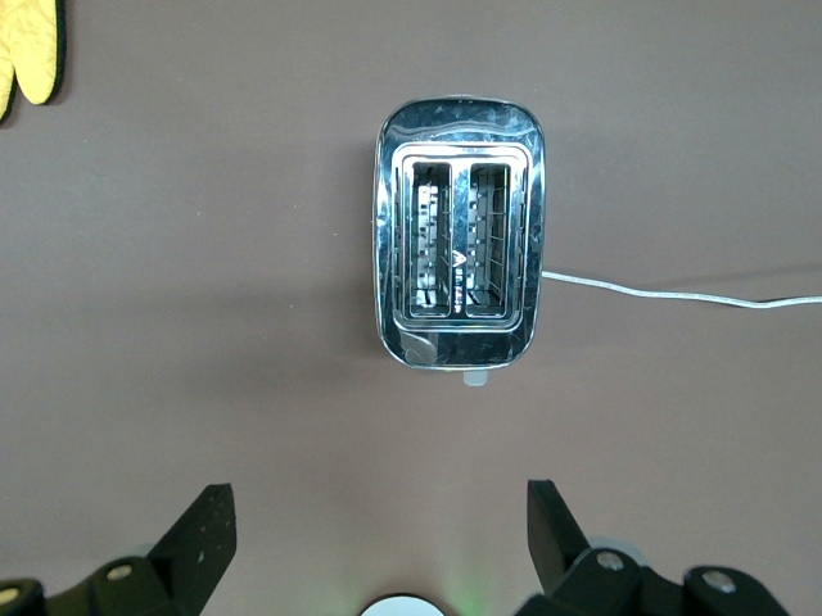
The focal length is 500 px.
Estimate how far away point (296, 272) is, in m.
0.636
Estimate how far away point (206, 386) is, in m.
0.666
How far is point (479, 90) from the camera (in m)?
0.598
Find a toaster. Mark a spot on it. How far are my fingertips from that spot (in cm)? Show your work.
Where the fingertips would meet: pixel (381, 490), depth: about 16.4 cm
Toaster: pixel (457, 230), depth: about 44.7 cm
Ahead = object depth - fingertip depth = 44.7 - 16.4 = 28.3 cm
Right of the fingertips: about 5.0 cm
Down from the fingertips: about -13.1 cm
Total distance = sqrt(ahead^2 + right^2 + down^2) = sqrt(28.3^2 + 5.0^2 + (-13.1)^2) = 31.6 cm
